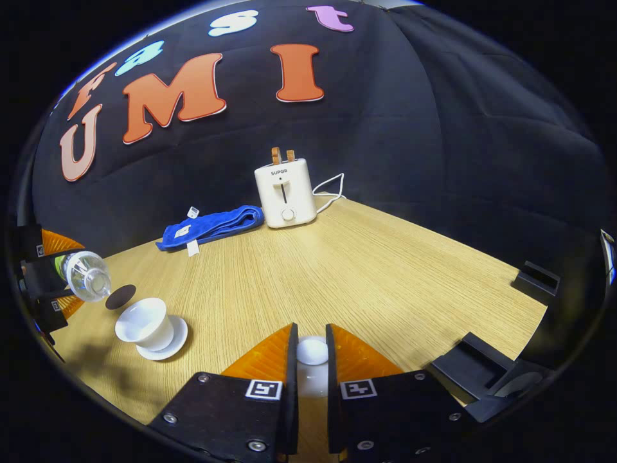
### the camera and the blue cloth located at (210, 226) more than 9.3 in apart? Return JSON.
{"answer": true}

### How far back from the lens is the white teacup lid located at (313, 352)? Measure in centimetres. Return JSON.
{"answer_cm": 10.8}

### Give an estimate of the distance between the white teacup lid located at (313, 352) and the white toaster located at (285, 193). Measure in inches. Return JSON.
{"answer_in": 17.0}

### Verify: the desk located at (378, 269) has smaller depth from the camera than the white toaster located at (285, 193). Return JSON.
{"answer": true}

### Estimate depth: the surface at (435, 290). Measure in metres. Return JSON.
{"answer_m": 0.209}

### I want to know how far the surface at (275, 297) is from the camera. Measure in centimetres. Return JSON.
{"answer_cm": 26.1}

